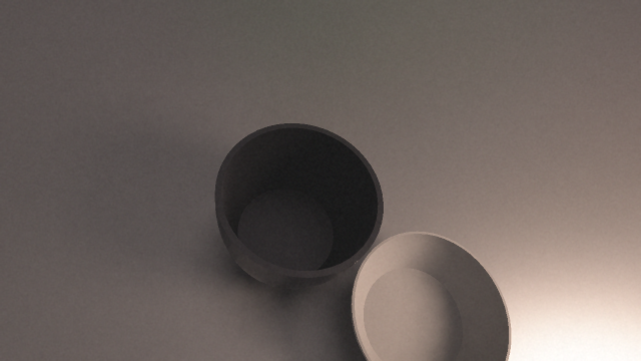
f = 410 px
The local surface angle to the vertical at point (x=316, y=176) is 16 deg.
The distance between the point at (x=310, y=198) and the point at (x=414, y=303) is 11.5 cm.
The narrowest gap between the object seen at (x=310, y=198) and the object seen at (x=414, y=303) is 0.6 cm.
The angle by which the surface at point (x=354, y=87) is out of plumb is 90 deg.
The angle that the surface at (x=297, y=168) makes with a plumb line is 15 deg.
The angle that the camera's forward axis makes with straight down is 31 deg.
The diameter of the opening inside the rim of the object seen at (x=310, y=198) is 10.1 cm.
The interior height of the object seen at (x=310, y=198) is 6.8 cm.
